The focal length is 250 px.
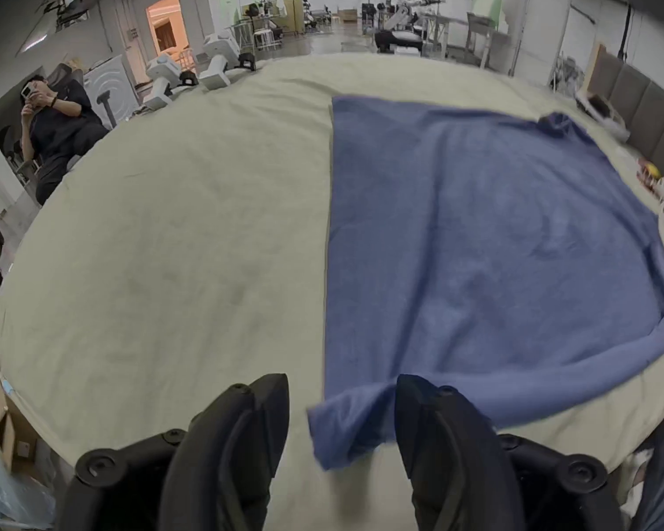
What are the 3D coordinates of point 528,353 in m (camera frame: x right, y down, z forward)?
(0.144, 0.065, 0.139)

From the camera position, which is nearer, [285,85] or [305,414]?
[305,414]

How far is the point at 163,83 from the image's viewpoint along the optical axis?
54.6 centimetres

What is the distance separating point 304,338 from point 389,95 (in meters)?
0.462

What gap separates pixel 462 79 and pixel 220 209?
0.735 m

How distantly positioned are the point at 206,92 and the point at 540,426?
35.99 inches

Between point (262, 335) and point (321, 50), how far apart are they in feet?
14.861

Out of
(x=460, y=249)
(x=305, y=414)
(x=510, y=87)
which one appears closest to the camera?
(x=305, y=414)

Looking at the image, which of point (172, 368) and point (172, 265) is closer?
point (172, 368)

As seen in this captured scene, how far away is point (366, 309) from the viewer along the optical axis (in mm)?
172

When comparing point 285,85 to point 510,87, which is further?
point 510,87

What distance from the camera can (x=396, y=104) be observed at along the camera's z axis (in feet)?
1.182

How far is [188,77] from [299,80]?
48.8 cm

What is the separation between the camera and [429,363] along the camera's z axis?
0.477 ft

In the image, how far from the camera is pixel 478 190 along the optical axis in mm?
235

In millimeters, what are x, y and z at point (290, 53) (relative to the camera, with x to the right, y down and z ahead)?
(-733, -3519, 3152)

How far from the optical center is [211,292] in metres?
0.186

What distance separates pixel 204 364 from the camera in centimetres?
15.5

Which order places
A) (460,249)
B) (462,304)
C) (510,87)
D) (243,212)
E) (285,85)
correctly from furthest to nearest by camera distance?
(510,87) > (285,85) > (243,212) > (460,249) > (462,304)

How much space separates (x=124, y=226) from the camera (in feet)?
0.797

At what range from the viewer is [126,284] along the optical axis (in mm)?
195

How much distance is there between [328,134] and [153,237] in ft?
0.818

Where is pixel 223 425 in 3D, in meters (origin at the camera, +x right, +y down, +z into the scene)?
(-0.034, 0.049, 0.062)
